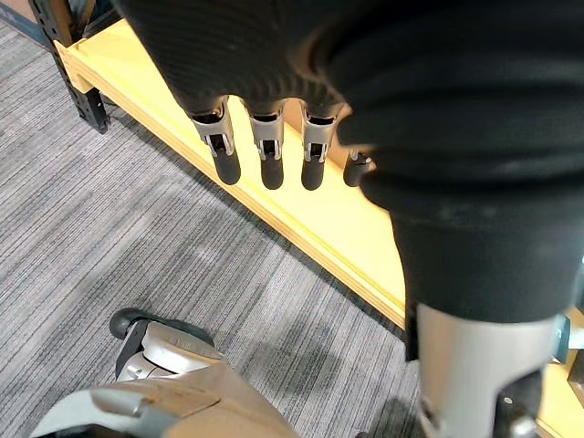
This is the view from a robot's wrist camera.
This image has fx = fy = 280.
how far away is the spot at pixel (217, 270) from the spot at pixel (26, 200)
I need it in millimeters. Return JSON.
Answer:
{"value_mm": 336}
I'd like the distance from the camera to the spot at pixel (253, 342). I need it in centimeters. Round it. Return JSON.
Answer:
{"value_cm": 52}
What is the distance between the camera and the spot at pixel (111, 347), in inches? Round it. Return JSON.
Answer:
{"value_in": 18}
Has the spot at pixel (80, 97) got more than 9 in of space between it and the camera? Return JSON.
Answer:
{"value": true}
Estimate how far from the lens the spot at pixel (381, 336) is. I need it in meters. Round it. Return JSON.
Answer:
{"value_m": 0.62}
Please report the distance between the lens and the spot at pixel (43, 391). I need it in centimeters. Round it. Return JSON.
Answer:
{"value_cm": 41}
